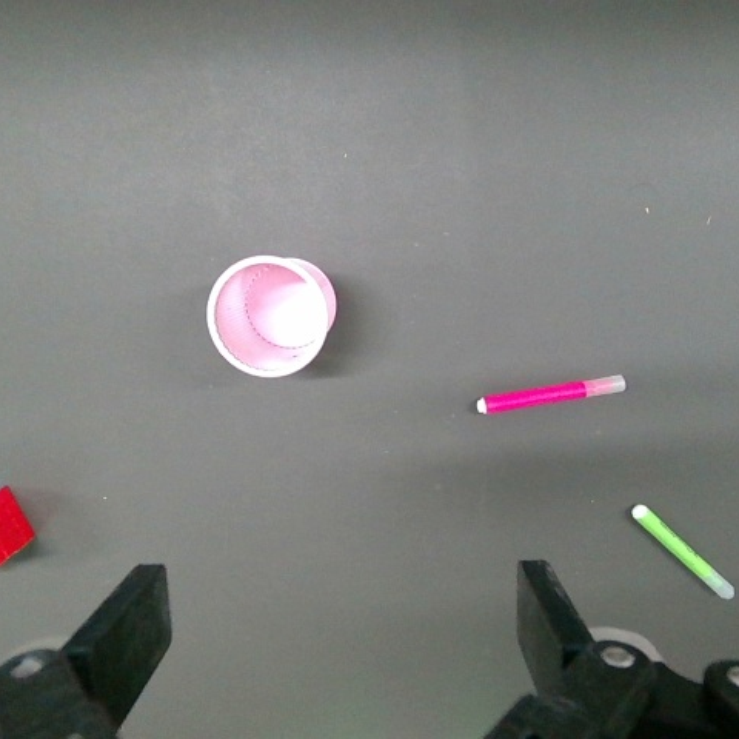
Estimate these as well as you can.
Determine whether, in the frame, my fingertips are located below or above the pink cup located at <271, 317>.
The fingertips appear below the pink cup located at <271, 317> in the frame.
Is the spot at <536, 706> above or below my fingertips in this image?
The spot at <536, 706> appears below the fingertips in the image.
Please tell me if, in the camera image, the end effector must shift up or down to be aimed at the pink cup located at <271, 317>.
Up, in its own frame.
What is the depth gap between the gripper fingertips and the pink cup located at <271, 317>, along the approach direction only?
38.0 cm along the approach axis.
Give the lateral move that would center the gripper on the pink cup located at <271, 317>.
9.1 cm left or so.
